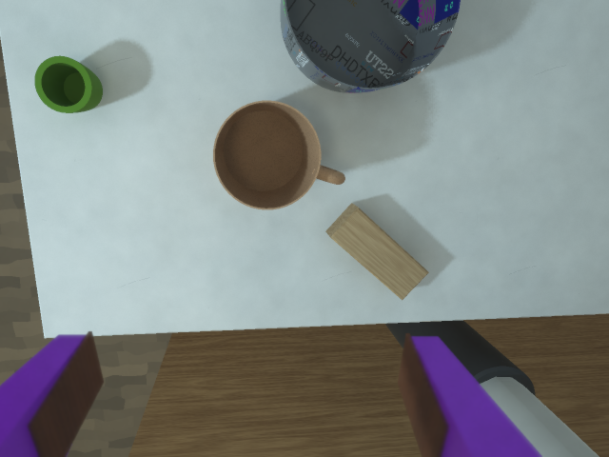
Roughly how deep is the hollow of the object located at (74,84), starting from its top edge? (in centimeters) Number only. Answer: 3
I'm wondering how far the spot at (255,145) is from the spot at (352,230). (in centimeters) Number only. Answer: 12
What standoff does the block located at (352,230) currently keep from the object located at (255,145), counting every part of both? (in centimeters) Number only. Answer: 3
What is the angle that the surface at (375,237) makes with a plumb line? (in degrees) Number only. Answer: 90
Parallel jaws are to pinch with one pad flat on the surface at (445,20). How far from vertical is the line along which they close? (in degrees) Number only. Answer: 89
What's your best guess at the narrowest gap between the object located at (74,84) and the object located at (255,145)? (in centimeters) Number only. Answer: 10
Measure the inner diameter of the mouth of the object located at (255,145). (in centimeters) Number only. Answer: 7
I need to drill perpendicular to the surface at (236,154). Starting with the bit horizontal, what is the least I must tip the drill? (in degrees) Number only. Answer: 90
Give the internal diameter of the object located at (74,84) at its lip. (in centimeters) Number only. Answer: 3
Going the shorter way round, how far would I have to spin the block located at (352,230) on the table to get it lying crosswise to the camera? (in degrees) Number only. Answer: 42
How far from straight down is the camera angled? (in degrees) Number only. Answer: 16
